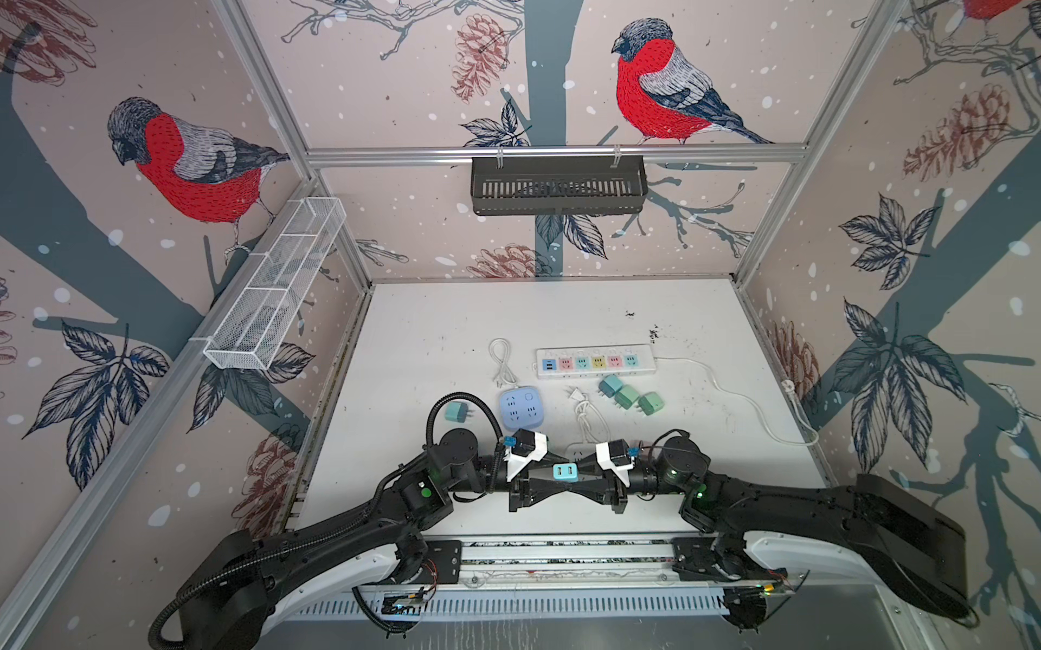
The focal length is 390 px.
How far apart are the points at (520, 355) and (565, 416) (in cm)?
20.1
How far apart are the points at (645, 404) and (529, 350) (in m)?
0.324
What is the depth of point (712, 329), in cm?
110.9
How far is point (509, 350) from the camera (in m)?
1.053
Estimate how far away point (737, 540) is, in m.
0.641
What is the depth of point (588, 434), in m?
0.903
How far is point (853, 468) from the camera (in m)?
0.838
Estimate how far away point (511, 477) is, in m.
0.617
